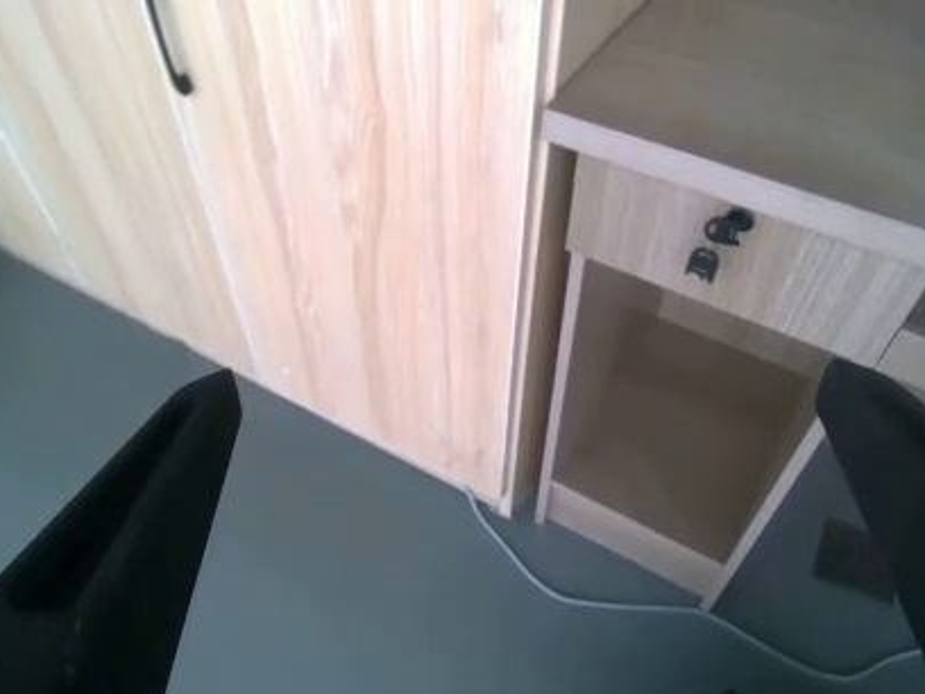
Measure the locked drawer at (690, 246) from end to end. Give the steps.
Real span ≈ 28.5 cm
Endpoints: (575, 206), (902, 319)
Span in pixels = √((902 − 575)² + (319 − 206)²) = 346 px
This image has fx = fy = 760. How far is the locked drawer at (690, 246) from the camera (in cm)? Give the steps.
Depth = focal length × real span / span in pixels = 760 × 28.5 / 346 = 62.6 cm
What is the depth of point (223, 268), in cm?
101.2
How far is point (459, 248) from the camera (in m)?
0.772
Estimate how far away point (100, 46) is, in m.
0.832
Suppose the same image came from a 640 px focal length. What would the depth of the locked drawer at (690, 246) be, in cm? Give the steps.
Depth = focal length × real span / span in pixels = 640 × 28.5 / 346 = 52.7 cm
